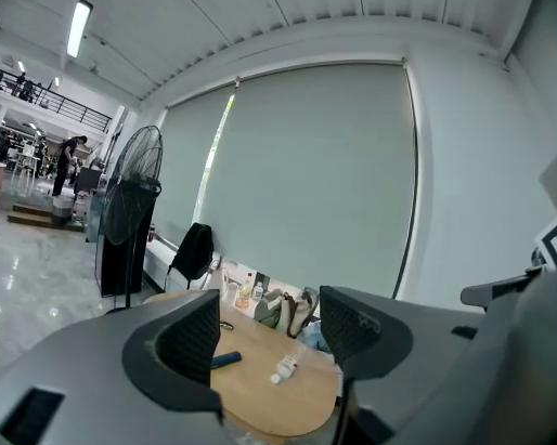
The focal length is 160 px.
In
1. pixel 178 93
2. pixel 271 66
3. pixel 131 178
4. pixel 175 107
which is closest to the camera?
pixel 131 178

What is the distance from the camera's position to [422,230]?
0.789 metres

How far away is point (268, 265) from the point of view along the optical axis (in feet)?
3.846

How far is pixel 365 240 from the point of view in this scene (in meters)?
0.940

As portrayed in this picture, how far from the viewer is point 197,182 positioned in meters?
1.572

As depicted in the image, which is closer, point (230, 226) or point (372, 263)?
point (372, 263)

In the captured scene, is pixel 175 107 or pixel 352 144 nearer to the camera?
pixel 352 144

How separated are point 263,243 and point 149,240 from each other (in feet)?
5.172

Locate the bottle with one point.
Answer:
[284, 369]

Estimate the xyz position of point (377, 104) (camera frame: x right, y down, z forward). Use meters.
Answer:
(0.756, -0.869, 0.954)

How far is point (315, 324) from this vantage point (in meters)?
0.891

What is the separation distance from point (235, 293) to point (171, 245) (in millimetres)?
1116

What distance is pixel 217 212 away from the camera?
1414 mm

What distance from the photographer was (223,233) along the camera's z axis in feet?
4.482

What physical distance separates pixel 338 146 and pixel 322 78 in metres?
0.757

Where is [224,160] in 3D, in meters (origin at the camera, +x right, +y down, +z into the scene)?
(-0.509, -0.589, 1.446)

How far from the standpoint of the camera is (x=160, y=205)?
183.4 centimetres

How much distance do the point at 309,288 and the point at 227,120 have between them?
1.754m
